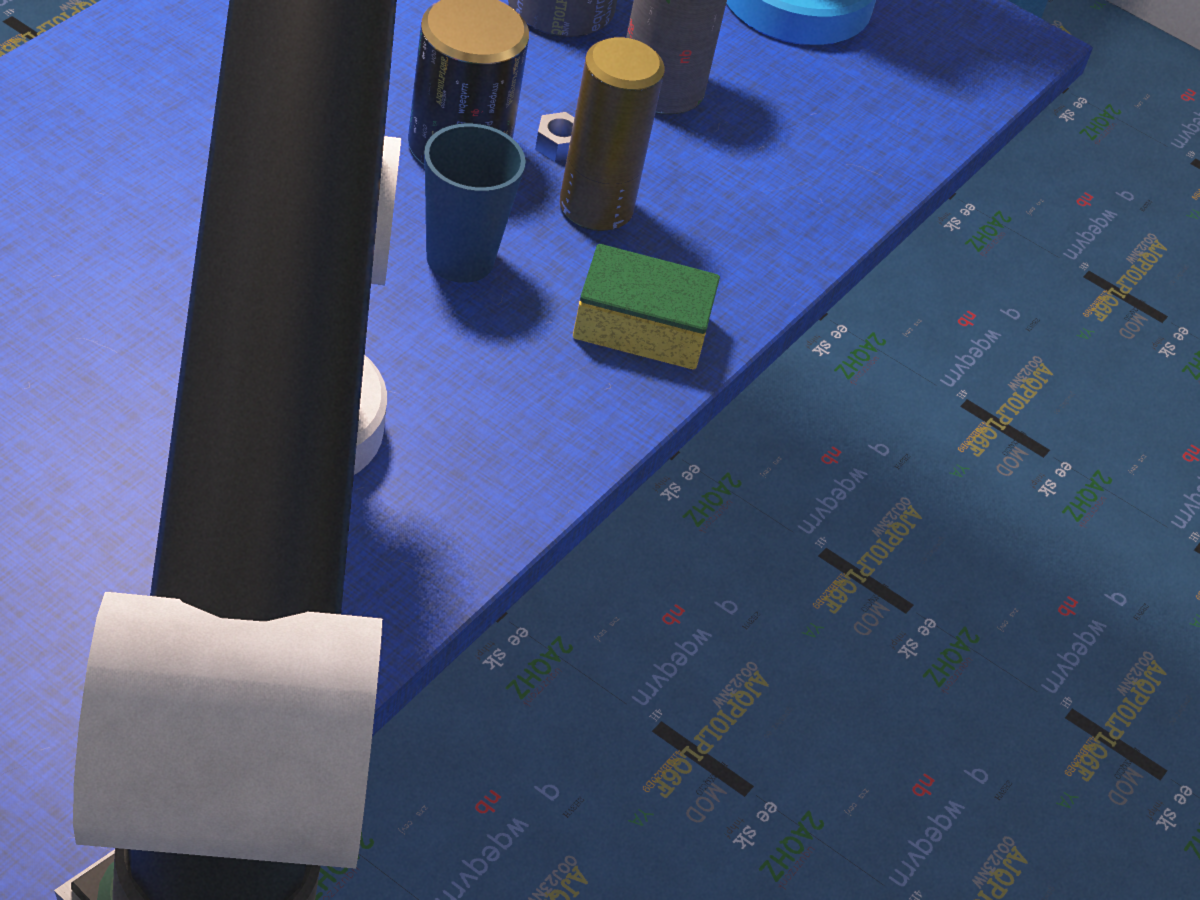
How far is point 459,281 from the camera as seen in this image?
1504mm

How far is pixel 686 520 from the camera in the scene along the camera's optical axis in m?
2.598

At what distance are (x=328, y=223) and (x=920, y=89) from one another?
1.015 metres

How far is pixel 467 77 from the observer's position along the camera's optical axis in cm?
150.4

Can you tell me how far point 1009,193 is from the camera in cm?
309.3

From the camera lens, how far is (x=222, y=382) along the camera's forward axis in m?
0.759

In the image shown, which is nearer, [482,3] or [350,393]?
[350,393]

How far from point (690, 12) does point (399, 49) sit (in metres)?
0.228

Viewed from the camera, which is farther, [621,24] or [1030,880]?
[1030,880]

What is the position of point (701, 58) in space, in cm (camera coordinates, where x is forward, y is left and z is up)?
(162.3, -7.4, 28.5)

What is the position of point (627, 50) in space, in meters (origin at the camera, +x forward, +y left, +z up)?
(1.484, -0.018, 0.266)

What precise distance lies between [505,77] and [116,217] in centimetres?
27.8

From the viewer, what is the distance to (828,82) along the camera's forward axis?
5.626 feet

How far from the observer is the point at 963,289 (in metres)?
2.944

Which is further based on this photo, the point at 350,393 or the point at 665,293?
the point at 665,293

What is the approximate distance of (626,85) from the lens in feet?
4.799

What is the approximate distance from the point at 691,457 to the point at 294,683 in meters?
1.978

